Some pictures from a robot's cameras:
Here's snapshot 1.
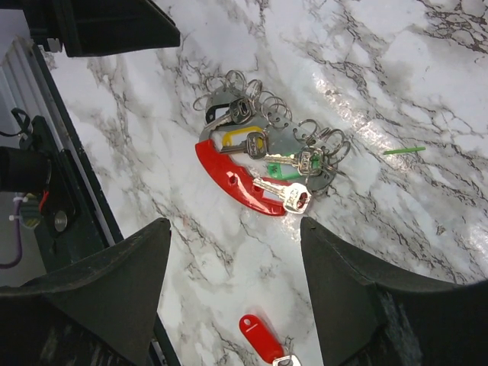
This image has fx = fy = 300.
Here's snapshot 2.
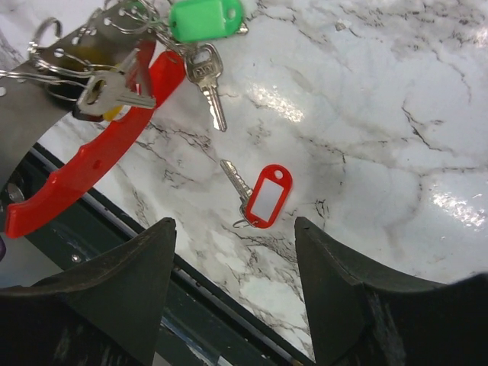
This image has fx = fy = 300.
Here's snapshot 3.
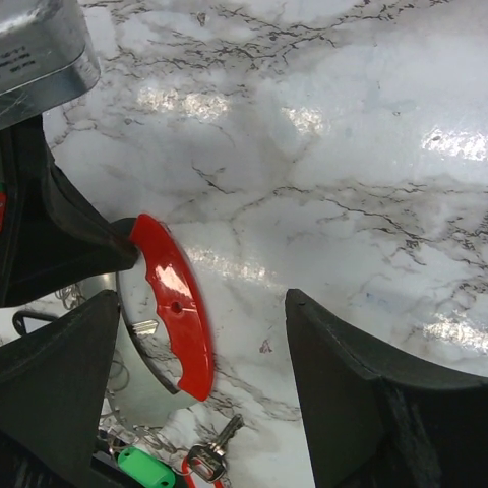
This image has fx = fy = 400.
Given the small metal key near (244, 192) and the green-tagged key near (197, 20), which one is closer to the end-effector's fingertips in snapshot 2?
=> The small metal key.
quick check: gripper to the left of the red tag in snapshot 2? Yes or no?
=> Yes.
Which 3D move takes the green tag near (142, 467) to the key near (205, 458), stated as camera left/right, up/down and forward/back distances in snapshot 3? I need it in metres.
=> Right 0.044 metres, up 0.019 metres, back 0.023 metres.
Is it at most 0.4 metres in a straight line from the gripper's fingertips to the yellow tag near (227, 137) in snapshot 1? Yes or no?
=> Yes.
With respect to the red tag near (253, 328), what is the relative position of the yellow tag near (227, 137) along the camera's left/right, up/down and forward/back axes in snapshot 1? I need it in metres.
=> Left 0.025 metres, up 0.172 metres, forward 0.035 metres.
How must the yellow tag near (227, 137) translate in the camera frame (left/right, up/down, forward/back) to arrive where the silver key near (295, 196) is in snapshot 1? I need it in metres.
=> Right 0.060 metres, down 0.056 metres, back 0.039 metres.
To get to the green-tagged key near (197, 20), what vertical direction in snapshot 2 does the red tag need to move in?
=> Up.
